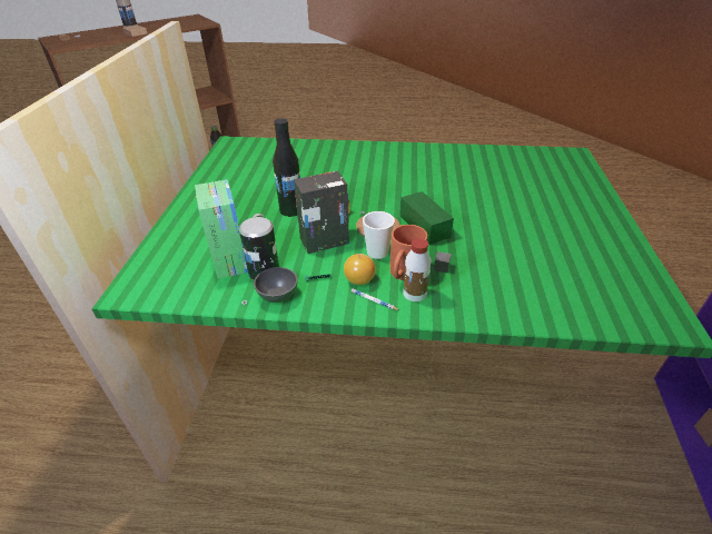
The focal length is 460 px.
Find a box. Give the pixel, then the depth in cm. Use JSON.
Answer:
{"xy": [323, 210], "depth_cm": 96.1}

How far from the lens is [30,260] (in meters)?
0.81

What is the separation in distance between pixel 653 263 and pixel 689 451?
2.678 ft

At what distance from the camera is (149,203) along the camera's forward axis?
1.18 metres

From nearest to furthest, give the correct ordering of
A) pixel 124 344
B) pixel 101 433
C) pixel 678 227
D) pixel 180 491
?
1. pixel 124 344
2. pixel 180 491
3. pixel 101 433
4. pixel 678 227

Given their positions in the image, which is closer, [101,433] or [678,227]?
[101,433]

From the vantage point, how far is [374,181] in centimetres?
125.5

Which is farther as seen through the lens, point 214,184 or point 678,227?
point 678,227

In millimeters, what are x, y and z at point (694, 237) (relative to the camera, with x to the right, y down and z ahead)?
(1661, -145, 2249)

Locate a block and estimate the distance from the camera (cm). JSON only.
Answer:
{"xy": [426, 216], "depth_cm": 102.9}

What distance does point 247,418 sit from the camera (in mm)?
1519

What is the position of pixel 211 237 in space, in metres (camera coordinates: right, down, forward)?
(-0.279, -0.057, 0.889)

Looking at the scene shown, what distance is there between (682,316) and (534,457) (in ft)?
2.42

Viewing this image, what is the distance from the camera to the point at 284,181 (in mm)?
1068

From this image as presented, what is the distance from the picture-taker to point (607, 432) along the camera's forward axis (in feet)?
4.82

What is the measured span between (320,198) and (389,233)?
0.16 m

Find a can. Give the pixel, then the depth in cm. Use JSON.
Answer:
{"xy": [258, 245], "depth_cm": 88.2}

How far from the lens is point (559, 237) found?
105.4cm

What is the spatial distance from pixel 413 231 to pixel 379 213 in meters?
0.09

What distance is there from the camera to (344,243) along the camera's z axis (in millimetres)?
1036
